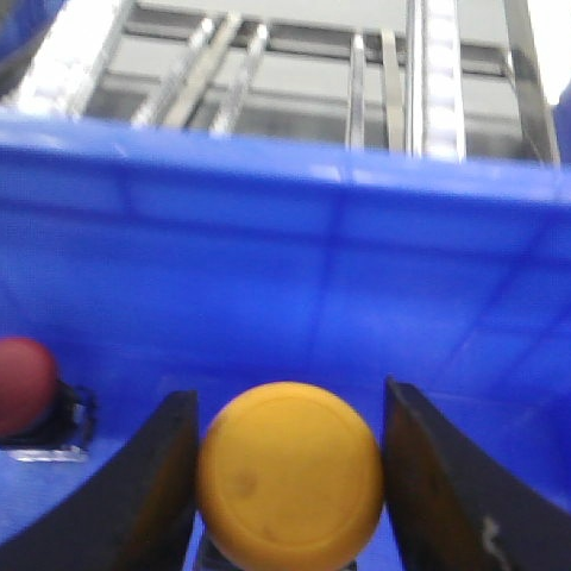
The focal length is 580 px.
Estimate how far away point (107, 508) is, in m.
0.075
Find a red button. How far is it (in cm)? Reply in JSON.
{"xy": [5, 386], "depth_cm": 21.9}
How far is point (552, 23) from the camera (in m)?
0.447
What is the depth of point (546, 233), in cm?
18.0
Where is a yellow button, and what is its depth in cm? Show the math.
Position in the image: (292, 475)
Edge pixels: (198, 476), (382, 476)
Size in the image = 382 - 198 = 184 px
Real size: about 3.3 cm
Distance = focal length * real size / size in the image = 580 * 3.3 / 184 = 10.4 cm
